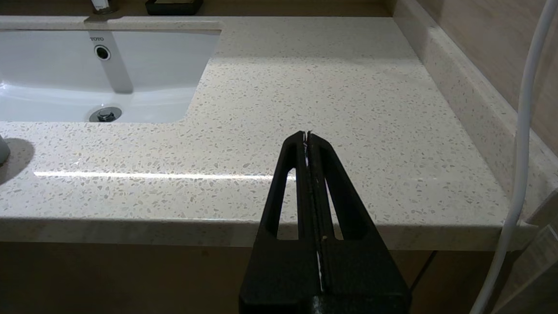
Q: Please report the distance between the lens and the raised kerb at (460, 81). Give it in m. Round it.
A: 0.32 meters
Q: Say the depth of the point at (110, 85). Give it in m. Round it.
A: 0.58 meters
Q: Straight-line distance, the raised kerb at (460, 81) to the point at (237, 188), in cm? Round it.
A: 25 centimeters
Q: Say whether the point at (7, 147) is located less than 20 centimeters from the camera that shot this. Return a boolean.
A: false
